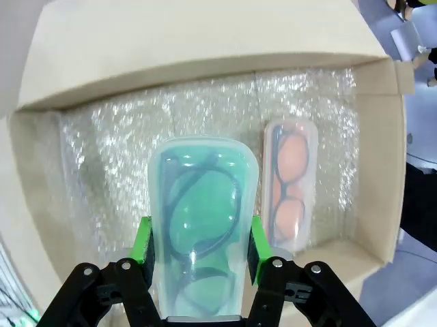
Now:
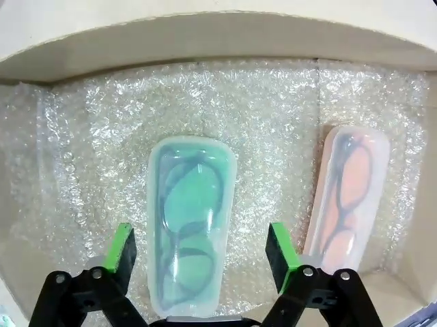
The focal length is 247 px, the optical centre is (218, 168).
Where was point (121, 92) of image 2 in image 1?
[116, 112]
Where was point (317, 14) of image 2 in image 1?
[230, 52]
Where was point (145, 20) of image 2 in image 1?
[130, 71]
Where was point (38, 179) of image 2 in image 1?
[62, 177]
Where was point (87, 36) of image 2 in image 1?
[96, 82]
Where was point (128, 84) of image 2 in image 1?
[120, 105]
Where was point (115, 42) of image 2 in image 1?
[112, 83]
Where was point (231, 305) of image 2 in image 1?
hidden
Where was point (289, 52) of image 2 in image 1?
[228, 72]
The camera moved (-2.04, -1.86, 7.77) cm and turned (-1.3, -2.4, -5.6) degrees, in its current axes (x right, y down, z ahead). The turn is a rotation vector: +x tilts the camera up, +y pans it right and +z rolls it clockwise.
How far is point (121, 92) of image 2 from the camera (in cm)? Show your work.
In image 1: (116, 112)
Lens distortion: too large to triangulate
Estimated depth: about 16.1 cm
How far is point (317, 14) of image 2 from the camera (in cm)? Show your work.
In image 1: (230, 52)
Lens distortion: too large to triangulate
Estimated depth: about 9.1 cm
